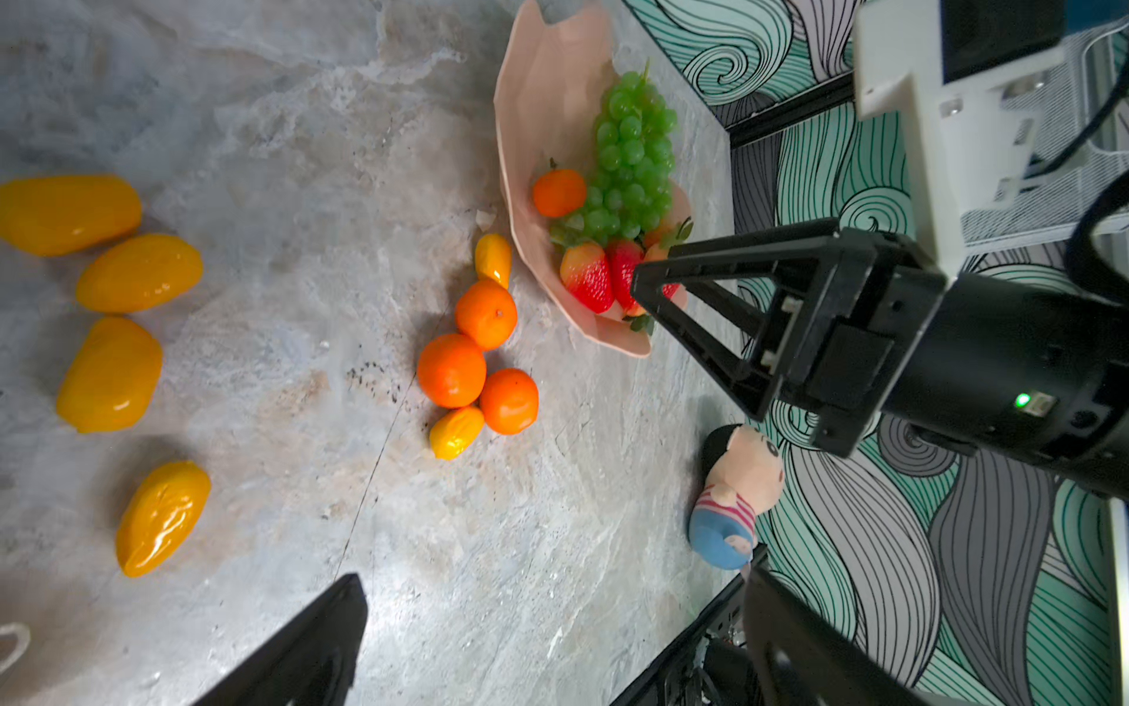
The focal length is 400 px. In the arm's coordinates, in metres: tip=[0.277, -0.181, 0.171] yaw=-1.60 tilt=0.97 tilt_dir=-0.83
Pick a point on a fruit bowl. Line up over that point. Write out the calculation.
Fruit bowl: pixel (554, 77)
Spot straight below the gripper: (322, 501)
Gap right in the picture ≈ 0.131 m
Gap up in the picture ≈ 0.291 m
Picture right, in the arm's axes = (cos(yaw), sin(yaw)) = (cos(-1.60), sin(-1.60)) = (-0.029, -1.000)
Picture up, in the arm's axes = (-sin(yaw), cos(yaw)) = (1.000, -0.029)
Move = gap right × picture right + gap up × picture up = 0.131 × (-0.029, -1.000) + 0.291 × (1.000, -0.029) = (0.287, -0.139) m
Goal = tip + move = (0.277, -0.181) + (0.287, -0.139) = (0.564, -0.320) m
Length of the move = √(0.287² + (-0.139)²) = 0.319 m
Lined up before moving (within 0.02 m)? 0.319 ≥ 0.02, so no
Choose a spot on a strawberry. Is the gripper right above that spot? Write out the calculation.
Strawberry: pixel (585, 275)
Spot straight below the gripper: (322, 501)
Gap right in the picture ≈ 0.162 m
Gap up in the picture ≈ 0.145 m
Picture right, in the arm's axes = (cos(yaw), sin(yaw)) = (cos(-1.60), sin(-1.60)) = (-0.029, -1.000)
Picture up, in the arm's axes = (-sin(yaw), cos(yaw)) = (1.000, -0.029)
Move = gap right × picture right + gap up × picture up = 0.162 × (-0.029, -1.000) + 0.145 × (1.000, -0.029) = (0.140, -0.166) m
Goal = tip + move = (0.277, -0.181) + (0.140, -0.166) = (0.417, -0.347) m
Length of the move = √(0.140² + (-0.166)²) = 0.217 m
Lined up (within 0.02 m)? 0.217 ≥ 0.02, so no
